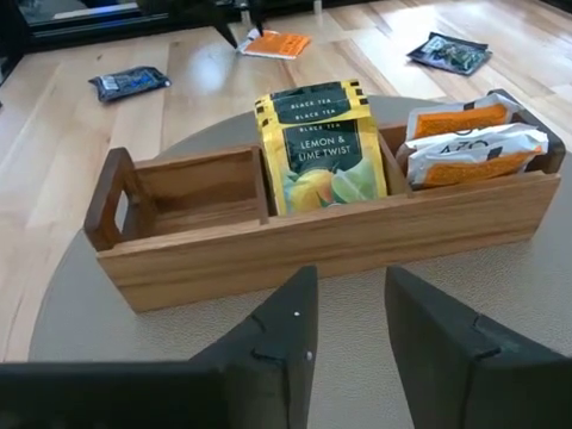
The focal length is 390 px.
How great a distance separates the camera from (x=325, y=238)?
0.665ft

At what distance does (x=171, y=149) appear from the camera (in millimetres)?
348

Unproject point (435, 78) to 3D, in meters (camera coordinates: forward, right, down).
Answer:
(0.391, 0.156, -0.142)

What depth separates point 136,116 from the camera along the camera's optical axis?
0.398 meters

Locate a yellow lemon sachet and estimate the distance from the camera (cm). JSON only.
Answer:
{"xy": [321, 150], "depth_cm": 22.4}

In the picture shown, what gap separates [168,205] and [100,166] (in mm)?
116

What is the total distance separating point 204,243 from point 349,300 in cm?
8.5

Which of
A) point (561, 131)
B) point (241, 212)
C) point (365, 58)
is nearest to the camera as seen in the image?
point (241, 212)

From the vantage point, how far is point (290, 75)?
427mm

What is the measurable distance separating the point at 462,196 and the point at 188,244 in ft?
0.462

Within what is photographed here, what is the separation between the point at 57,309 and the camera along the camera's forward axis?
0.777 feet

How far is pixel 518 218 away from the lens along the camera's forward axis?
0.686 feet

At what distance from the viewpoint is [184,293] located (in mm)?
220

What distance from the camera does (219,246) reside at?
0.651ft

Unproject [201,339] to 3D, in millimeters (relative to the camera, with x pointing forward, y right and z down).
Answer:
(210, -44, 66)

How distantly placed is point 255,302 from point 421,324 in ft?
0.505

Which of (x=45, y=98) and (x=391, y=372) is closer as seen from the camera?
(x=391, y=372)
